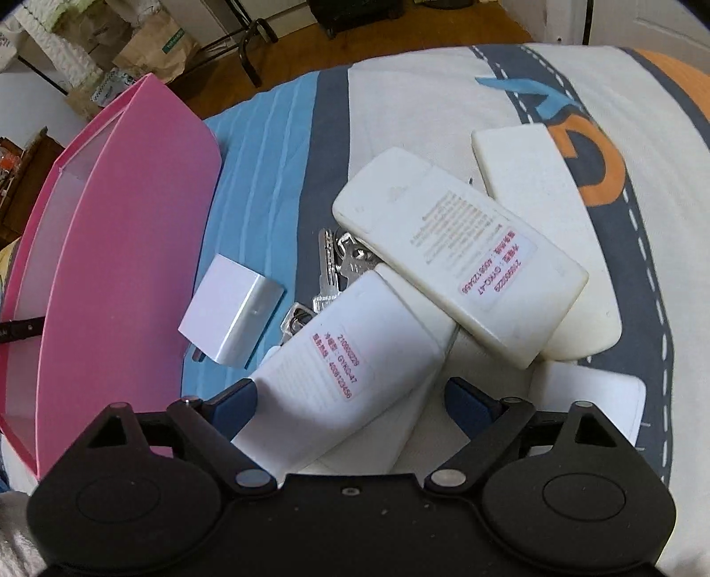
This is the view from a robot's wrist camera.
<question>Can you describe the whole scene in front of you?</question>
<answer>Several white, rounded rectangular objects, some with red printed labels, are piled on a patterned fabric cover along with some metal keys and a small pale block. A pink container stands to the left, and your black gripper is at the bottom. A wooden floor and some household clutter are visible in the background.</answer>
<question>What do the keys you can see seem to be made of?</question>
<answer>Silver-coloured metal</answer>
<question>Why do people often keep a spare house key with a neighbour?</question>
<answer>In case they get locked out</answer>
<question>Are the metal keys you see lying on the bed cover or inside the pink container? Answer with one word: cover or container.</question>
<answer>Cover</answer>
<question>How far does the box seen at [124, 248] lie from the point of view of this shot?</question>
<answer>6.7 inches</answer>
